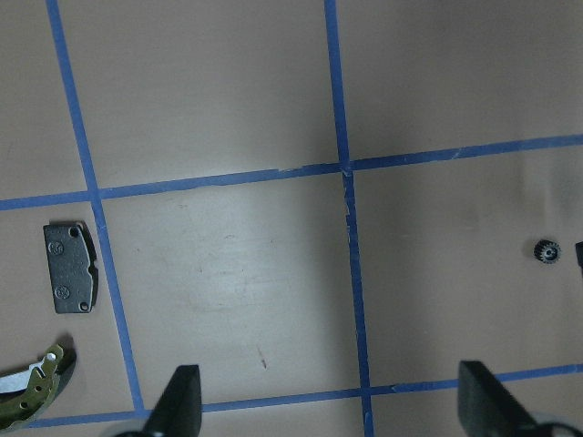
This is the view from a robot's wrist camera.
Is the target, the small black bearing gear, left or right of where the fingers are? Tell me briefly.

Pretty sure it's right.

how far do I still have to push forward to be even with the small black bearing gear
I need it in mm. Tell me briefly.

I'd say 253 mm.

